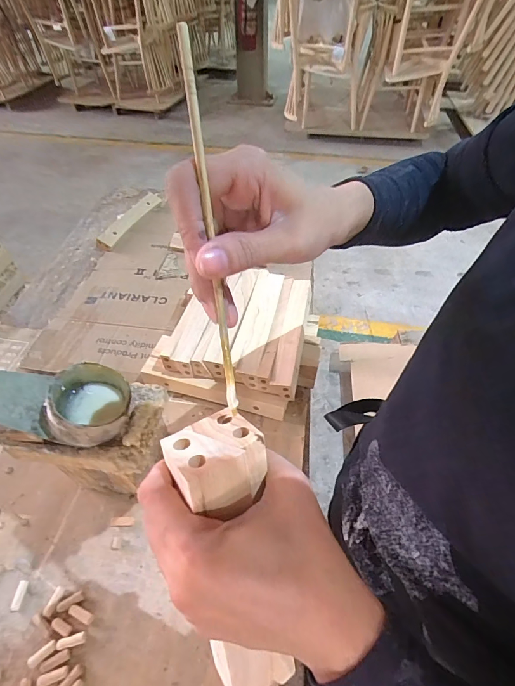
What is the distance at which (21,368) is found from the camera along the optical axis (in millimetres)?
649

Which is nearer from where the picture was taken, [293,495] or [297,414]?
[293,495]

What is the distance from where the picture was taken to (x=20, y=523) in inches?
19.21

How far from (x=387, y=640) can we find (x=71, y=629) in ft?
1.355

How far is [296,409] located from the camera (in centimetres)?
59.7

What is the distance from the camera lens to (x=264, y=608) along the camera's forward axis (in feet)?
0.568

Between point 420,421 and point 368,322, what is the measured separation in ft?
5.302

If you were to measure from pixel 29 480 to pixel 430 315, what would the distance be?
5.757 ft

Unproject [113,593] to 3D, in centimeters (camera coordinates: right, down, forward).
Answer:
(-17.7, 30.9, 43.8)

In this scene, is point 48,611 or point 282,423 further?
point 282,423

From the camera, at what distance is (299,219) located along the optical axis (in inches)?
8.17

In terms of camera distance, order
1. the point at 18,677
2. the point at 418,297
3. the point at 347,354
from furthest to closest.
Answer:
the point at 418,297 > the point at 347,354 > the point at 18,677

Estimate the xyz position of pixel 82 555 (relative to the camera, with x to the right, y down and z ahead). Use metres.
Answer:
(-0.229, 0.278, 0.465)

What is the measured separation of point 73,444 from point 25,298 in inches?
20.95

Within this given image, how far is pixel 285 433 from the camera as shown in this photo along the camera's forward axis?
0.569 meters

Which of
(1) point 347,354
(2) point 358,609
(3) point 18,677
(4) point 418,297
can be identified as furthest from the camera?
(4) point 418,297

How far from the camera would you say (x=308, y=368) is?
0.608 metres

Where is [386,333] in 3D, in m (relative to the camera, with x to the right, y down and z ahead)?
(0.619, -0.044, 1.702)

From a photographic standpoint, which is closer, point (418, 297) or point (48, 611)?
point (48, 611)

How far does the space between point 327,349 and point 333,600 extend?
151.9 cm

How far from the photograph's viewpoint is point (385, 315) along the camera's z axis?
1.826 meters

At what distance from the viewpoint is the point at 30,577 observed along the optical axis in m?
0.448

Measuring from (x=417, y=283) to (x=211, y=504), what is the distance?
6.175 feet
